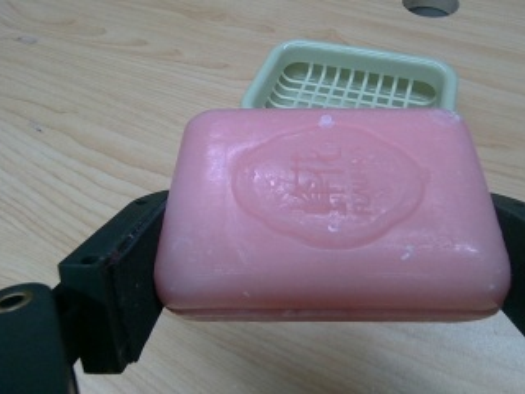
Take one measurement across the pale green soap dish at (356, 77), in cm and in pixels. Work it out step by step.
Real size ≈ 12.1 cm
Edges: (258, 73), (455, 76)
Apparent size = √((455 - 258)² + (76 - 73)²) = 197 px
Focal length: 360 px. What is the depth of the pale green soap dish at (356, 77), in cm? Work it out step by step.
Depth = focal length × real size / apparent size = 360 × 12.1 / 197 = 22.1 cm
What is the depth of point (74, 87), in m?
0.282
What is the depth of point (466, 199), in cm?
7.9
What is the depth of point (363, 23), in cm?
31.1
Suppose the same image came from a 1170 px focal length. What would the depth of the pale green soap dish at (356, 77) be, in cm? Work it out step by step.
Depth = focal length × real size / apparent size = 1170 × 12.1 / 197 = 71.9 cm
